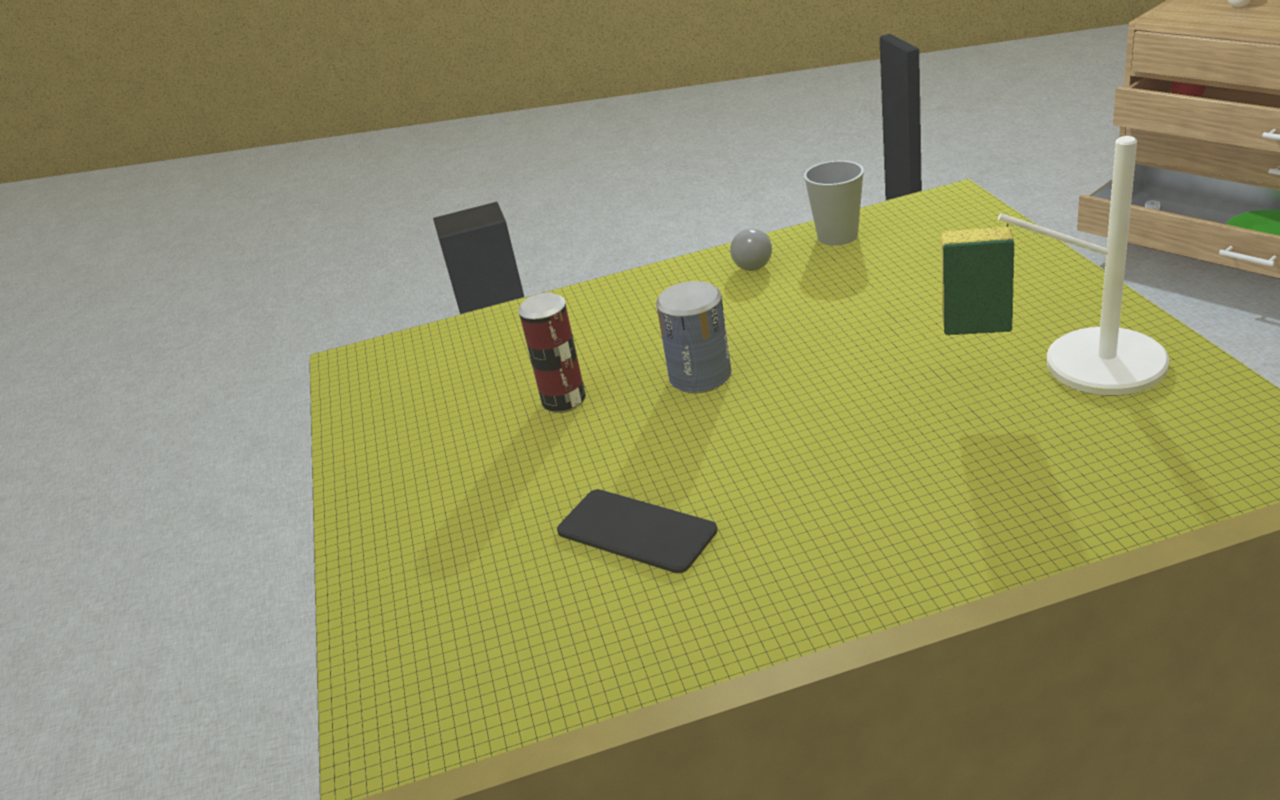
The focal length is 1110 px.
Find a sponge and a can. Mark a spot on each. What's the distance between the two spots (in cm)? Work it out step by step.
Sponge: pixel (977, 280), depth ≈ 112.4 cm
Can: pixel (694, 336), depth ≈ 122.4 cm
Offset in the image plane ≈ 28.7 cm
Depth offset = 122.4 − 112.4 = 10.0 cm
Distance = √(offset in the image plane² + depth offset²) = √(28.7² + 10.0²) = 30.4 cm
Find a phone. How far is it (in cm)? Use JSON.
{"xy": [638, 530], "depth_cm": 107.5}
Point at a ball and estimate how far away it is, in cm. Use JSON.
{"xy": [751, 249], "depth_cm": 145.8}
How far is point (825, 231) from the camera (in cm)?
151.0
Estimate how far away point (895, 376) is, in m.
1.24
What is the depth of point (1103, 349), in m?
1.17
